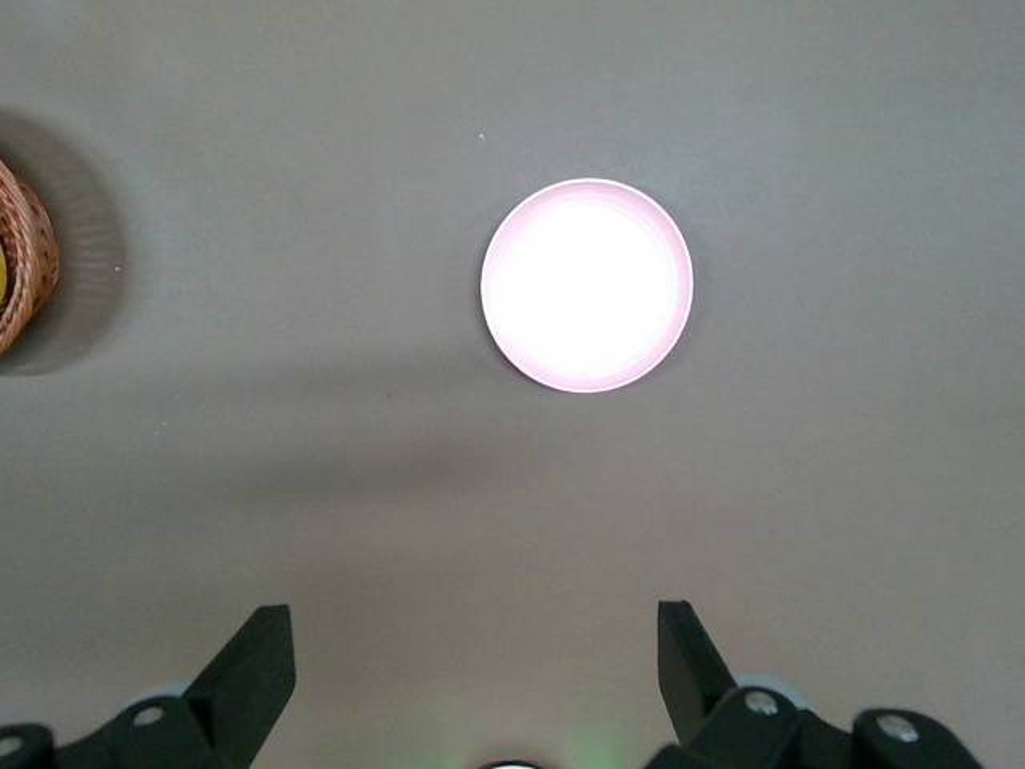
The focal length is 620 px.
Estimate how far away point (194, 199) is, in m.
0.581
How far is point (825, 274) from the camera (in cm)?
59.1
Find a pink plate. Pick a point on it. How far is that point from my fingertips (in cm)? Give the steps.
Where the fingertips would meet: pixel (475, 612), depth ~ 16.4 cm
Pink plate: pixel (586, 284), depth ~ 58.7 cm
Forward = object depth - fingertip depth = 58.7 - 16.4 = 42.3 cm
Right of the fingertips ~ 7.7 cm
Down from the fingertips ~ -15.7 cm
Straight-line distance = sqrt(forward**2 + right**2 + down**2) = sqrt(42.3**2 + 7.7**2 + (-15.7)**2) = 45.8 cm
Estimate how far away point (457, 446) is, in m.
0.627
